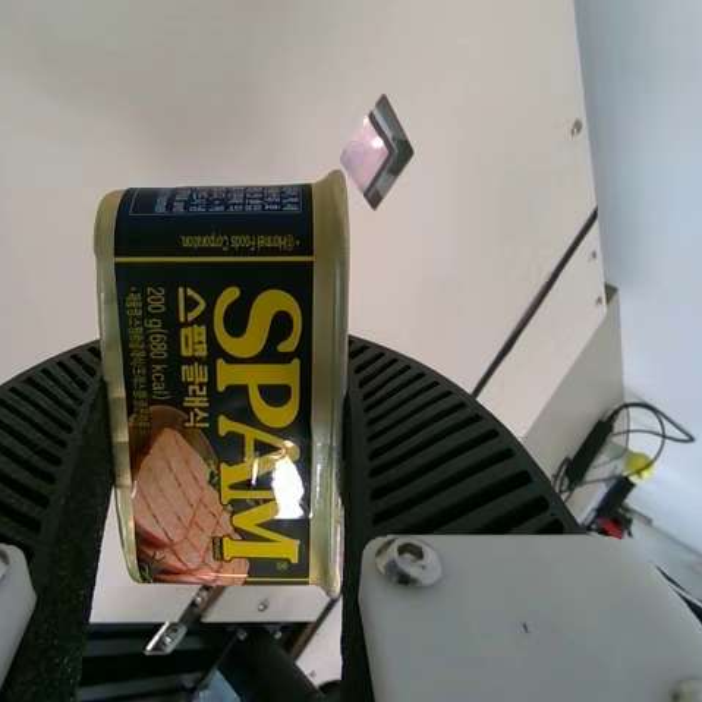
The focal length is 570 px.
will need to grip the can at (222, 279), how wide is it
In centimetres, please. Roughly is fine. about 5 cm
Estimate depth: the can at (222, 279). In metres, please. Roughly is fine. about 0.11 m
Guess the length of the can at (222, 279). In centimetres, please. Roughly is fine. about 8 cm
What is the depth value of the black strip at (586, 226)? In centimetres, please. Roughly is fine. about 68 cm
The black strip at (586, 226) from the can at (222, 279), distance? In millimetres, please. about 704 mm
